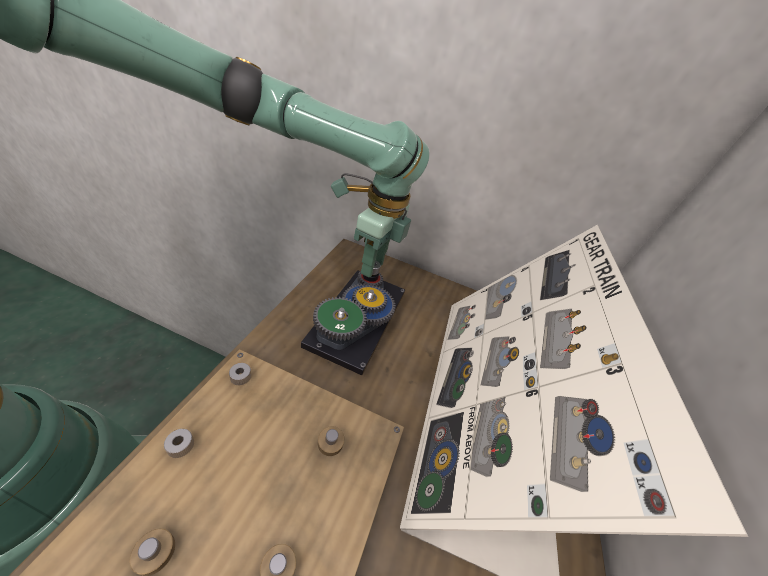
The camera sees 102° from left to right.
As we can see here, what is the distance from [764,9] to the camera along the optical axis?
38.6 cm

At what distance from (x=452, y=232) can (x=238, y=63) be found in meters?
0.487

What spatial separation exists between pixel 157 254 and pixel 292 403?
3.421 ft

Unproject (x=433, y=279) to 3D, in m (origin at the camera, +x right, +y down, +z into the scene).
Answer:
(0.118, -0.020, 0.748)

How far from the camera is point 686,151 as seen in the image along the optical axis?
1.592 feet

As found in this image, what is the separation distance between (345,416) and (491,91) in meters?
0.572

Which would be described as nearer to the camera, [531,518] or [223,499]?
[531,518]

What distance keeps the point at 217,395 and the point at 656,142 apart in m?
0.760

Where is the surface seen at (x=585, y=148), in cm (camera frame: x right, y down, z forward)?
(33.9, -23.5, 52.7)

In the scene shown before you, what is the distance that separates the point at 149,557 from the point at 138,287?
4.527ft

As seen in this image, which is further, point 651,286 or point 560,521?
point 651,286

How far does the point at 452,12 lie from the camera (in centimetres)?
48.8

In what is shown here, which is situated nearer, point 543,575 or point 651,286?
point 543,575

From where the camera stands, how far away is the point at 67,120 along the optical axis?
921mm

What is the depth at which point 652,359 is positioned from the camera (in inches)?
11.39

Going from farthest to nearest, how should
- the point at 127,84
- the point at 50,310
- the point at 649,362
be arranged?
1. the point at 50,310
2. the point at 127,84
3. the point at 649,362

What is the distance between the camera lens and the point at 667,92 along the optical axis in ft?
1.496

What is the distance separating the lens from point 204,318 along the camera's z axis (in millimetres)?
1304

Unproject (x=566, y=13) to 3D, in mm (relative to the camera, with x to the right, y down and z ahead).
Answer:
(260, -391, 446)

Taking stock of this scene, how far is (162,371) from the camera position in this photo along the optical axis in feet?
4.349

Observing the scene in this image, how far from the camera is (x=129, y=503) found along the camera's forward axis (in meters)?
0.330

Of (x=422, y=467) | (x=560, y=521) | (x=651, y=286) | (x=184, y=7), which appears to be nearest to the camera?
(x=560, y=521)

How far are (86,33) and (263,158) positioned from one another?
41.2cm
